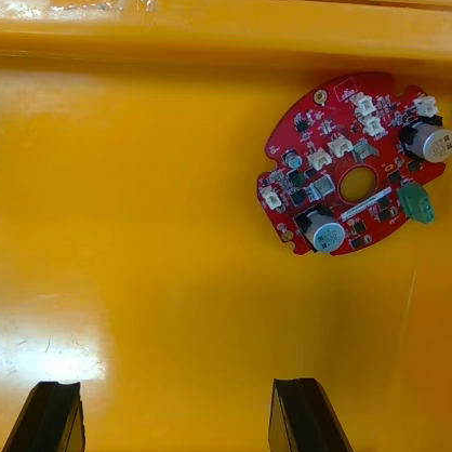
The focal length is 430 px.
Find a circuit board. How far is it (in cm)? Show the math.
Position in the image: (311, 151)
Opposite edges: (279, 234), (422, 91)
Size in the image = √((422 - 279)² + (234 - 91)²) = 202 px
Physical size ≈ 9.2 cm
Distance = focal length × physical size / size in the image = 430 × 9.2 / 202 = 19.6 cm
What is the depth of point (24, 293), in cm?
22.1
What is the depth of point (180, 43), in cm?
13.4
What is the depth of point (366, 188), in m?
0.209
